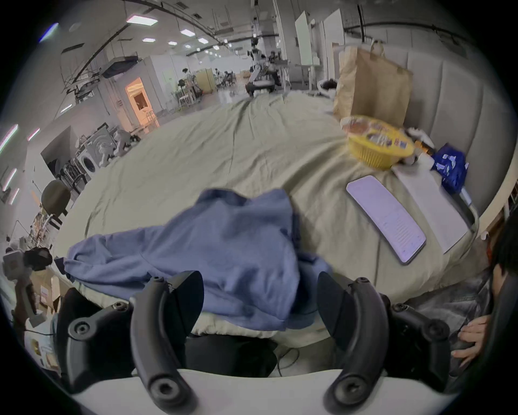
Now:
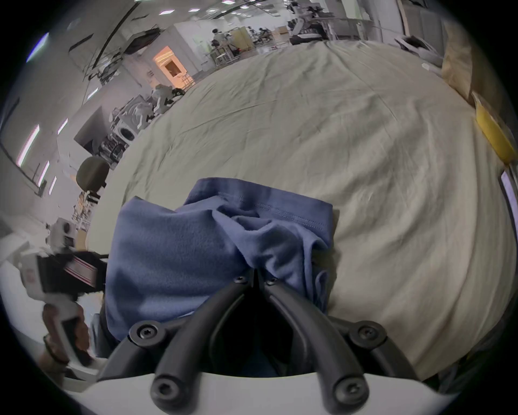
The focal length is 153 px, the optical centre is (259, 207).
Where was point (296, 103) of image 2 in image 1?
[179, 175]
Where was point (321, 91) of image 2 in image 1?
[196, 164]
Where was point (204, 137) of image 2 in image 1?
[137, 191]
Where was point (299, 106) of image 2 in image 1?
[180, 176]
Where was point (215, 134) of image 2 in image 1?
[142, 191]
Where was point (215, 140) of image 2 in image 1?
[141, 195]
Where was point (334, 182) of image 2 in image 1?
[170, 217]
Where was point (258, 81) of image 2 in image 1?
[176, 151]
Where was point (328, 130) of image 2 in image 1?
[181, 192]
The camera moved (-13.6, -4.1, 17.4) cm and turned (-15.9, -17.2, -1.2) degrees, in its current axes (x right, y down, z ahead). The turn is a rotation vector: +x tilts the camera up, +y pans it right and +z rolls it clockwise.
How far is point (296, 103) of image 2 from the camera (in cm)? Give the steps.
In image 1: (179, 175)
Lens distortion: too large to triangulate
Depth by eye ~ 16.9 cm
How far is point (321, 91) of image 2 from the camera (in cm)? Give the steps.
In image 1: (196, 164)
Lens distortion: too large to triangulate
Depth by eye ~ 16.7 cm
